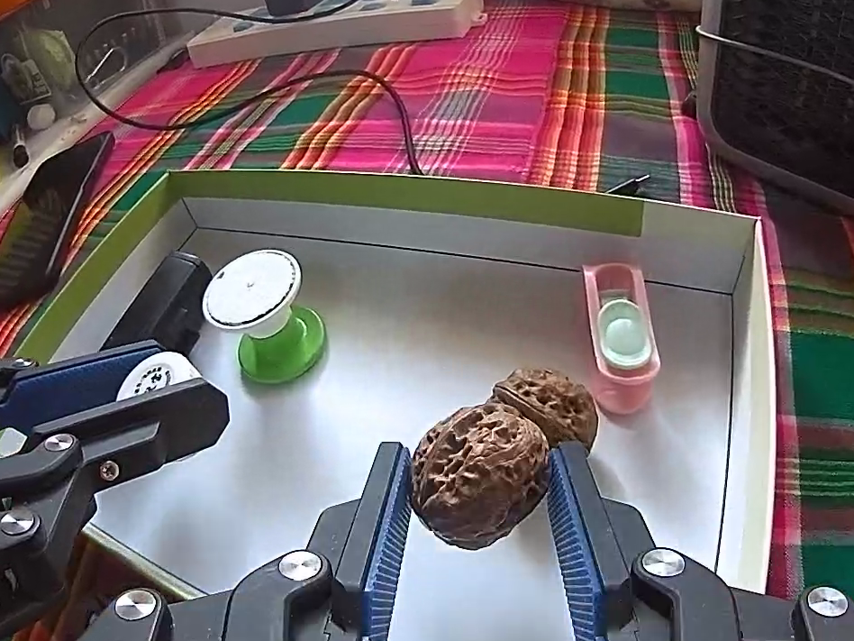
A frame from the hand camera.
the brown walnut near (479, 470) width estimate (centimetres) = 2.9
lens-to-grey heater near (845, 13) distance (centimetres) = 14.4
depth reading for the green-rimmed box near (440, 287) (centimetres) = 19.7
